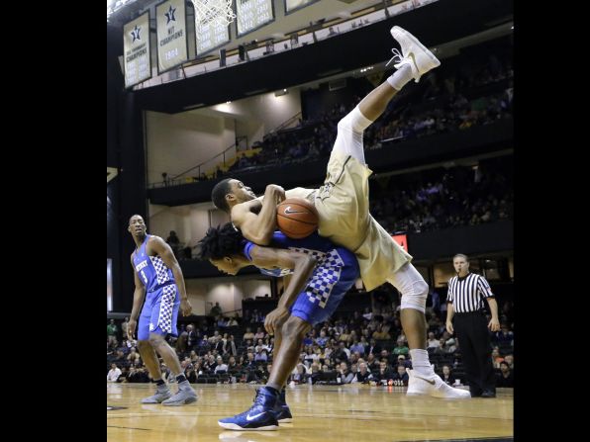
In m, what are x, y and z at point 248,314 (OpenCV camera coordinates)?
(-1.39, 2.84, 23.66)

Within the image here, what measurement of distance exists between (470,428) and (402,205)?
1718 cm

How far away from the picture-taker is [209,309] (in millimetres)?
25466

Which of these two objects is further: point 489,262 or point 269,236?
point 489,262

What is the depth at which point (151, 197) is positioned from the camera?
25.0 meters

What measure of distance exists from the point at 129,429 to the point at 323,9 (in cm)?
1456

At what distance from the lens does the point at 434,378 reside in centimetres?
473

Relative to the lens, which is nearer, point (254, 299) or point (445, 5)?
point (445, 5)

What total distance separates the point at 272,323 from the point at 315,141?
64.4ft

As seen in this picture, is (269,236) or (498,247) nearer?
(269,236)

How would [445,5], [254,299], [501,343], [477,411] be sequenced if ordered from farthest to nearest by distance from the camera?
[254,299] > [445,5] > [501,343] > [477,411]

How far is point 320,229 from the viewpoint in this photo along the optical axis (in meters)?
3.93

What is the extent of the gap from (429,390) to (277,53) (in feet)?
56.1

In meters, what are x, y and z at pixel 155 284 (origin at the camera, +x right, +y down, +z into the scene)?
(-1.21, 0.55, 6.82)

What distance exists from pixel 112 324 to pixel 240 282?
6695mm

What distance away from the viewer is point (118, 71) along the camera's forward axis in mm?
24299

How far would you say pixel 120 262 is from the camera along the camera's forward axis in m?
24.3

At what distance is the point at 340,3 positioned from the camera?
17.0 metres

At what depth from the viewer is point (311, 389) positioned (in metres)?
11.1

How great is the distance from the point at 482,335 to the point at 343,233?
4.10m

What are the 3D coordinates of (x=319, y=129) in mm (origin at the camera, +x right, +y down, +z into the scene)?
(735, -2791, 23693)

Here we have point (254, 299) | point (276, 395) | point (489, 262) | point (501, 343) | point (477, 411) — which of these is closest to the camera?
point (276, 395)

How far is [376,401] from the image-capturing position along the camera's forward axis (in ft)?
22.6
